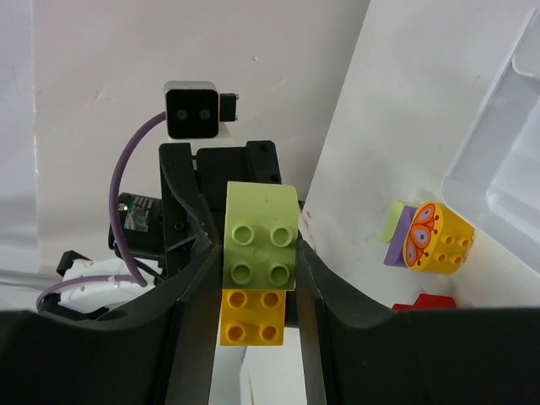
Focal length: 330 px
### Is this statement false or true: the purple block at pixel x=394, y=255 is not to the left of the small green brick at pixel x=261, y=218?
true

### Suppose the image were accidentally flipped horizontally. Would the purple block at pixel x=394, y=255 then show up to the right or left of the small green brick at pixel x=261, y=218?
left

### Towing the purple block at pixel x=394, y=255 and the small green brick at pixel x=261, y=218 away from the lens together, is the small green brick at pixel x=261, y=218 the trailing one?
yes

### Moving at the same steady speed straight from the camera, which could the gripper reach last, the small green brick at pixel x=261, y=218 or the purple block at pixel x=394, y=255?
the purple block

